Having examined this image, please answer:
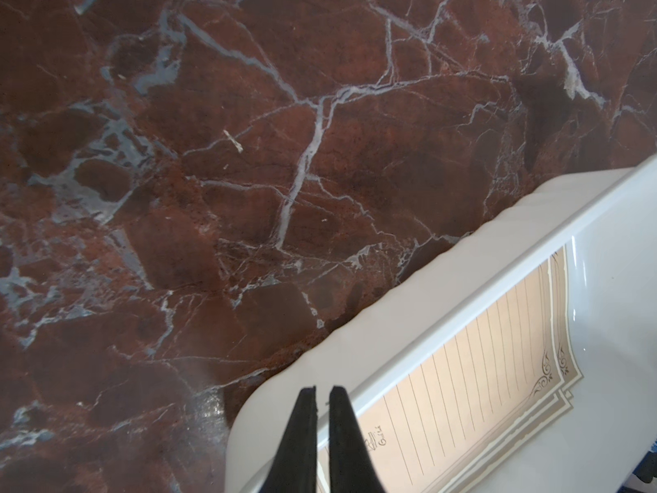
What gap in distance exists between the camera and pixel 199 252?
14.1 centimetres

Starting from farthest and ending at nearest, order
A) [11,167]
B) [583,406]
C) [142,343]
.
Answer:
[583,406] > [142,343] > [11,167]

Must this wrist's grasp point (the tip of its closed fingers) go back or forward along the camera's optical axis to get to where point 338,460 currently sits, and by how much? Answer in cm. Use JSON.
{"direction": "back", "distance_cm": 3.1}

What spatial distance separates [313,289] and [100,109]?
5.16 inches

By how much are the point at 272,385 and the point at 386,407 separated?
0.317ft

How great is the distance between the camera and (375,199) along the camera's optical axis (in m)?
0.177

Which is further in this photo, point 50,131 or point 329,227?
point 329,227

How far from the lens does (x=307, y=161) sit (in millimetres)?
155

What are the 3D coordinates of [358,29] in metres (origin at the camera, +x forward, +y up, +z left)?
(0.154, 0.113, -0.017)

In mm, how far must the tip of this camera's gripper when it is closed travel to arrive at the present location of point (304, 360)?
70

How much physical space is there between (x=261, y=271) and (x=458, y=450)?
0.240 m

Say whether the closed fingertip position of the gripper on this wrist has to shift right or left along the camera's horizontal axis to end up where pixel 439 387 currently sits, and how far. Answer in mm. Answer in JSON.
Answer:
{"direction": "right", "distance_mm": 90}

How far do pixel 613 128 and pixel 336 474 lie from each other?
14.56 inches

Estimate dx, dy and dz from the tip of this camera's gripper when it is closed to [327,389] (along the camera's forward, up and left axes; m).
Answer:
(0.030, -0.010, -0.001)

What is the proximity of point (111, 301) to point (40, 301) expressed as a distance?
0.084 ft

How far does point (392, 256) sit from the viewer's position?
0.190 meters

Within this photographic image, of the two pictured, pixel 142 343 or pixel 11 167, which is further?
pixel 142 343

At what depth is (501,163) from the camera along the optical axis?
0.214 metres

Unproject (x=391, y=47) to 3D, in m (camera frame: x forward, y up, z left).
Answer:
(0.163, 0.110, -0.037)

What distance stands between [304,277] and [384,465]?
0.160m

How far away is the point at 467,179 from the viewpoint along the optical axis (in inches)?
8.02

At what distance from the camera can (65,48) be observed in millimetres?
109

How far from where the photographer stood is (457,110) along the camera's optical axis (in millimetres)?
190

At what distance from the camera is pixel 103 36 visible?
11.2 cm

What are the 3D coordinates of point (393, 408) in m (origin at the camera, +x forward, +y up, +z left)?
(0.207, -0.113, -0.049)

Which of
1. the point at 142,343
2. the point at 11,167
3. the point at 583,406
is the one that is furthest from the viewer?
the point at 583,406

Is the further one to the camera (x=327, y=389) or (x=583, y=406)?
(x=583, y=406)
